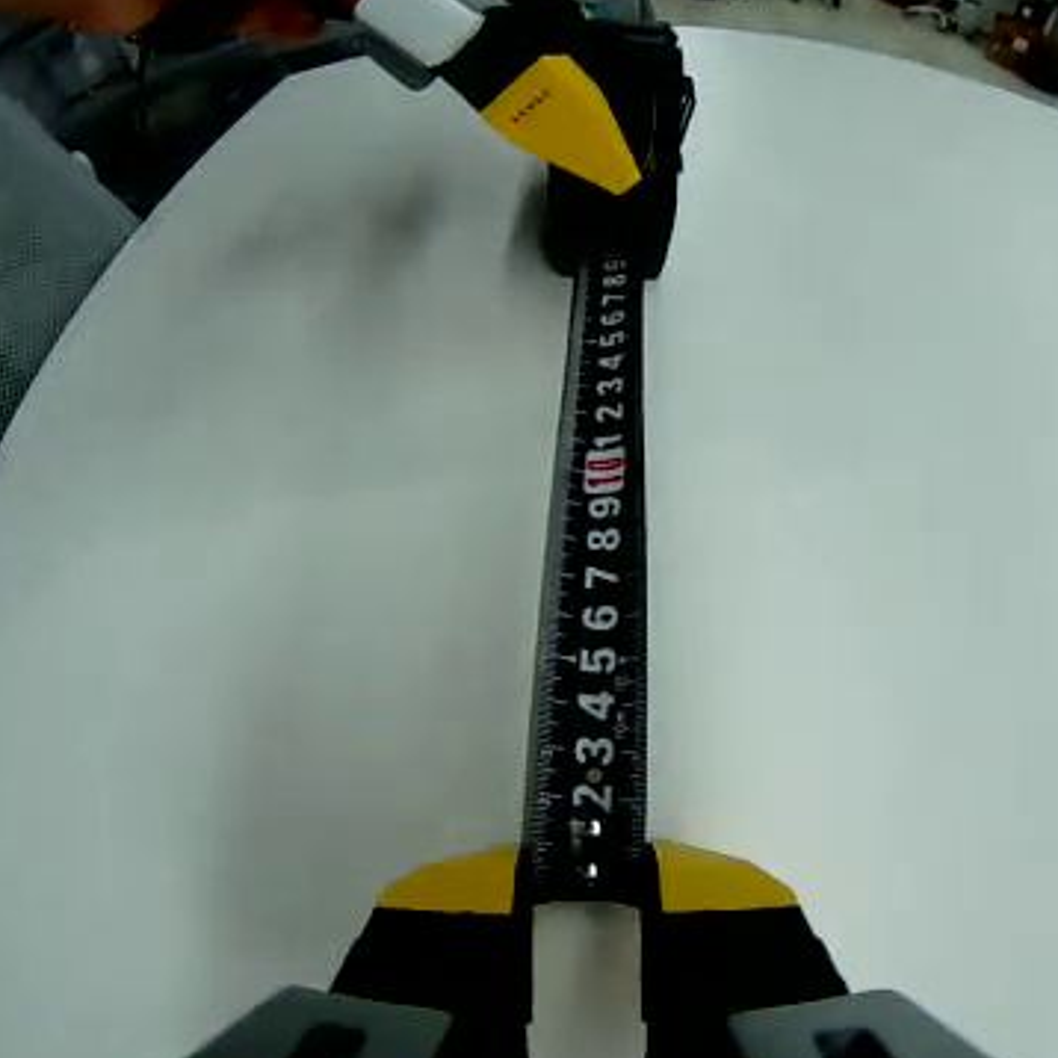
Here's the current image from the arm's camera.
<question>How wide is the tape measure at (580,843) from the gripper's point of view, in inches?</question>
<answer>0.8</answer>
